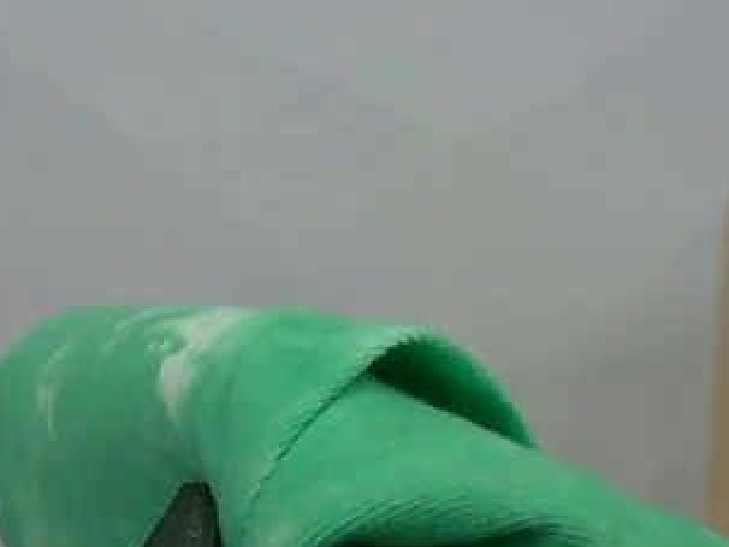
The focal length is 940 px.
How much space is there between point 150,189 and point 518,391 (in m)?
0.318

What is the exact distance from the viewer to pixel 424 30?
0.671 m

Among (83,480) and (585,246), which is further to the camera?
(585,246)

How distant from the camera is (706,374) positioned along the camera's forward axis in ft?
2.543

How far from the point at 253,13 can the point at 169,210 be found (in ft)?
0.463

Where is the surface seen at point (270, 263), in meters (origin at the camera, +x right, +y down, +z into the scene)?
(-0.068, -0.006, 0.670)

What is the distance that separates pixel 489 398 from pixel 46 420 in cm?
8.3

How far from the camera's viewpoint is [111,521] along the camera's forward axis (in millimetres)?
160

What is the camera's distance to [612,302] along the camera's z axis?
742mm

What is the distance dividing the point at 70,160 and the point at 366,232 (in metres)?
0.211

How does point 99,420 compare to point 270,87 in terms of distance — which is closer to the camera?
point 99,420

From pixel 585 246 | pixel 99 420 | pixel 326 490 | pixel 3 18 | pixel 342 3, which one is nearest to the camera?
pixel 326 490

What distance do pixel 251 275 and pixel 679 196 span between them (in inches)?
12.89

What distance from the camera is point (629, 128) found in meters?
0.723

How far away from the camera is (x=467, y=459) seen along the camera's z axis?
0.363ft

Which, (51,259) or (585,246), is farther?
(585,246)

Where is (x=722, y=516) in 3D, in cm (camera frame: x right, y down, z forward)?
(19.1, 13.1, 51.4)

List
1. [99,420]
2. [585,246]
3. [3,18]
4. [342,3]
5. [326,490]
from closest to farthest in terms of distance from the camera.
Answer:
[326,490] < [99,420] < [3,18] < [342,3] < [585,246]

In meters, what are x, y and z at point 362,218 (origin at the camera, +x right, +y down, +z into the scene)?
(-0.003, -0.038, 0.681)

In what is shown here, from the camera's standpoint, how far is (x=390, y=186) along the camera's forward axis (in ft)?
2.238

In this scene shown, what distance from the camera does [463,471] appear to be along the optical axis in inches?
4.24

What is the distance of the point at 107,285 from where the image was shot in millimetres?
643

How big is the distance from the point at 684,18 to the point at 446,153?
0.646 ft
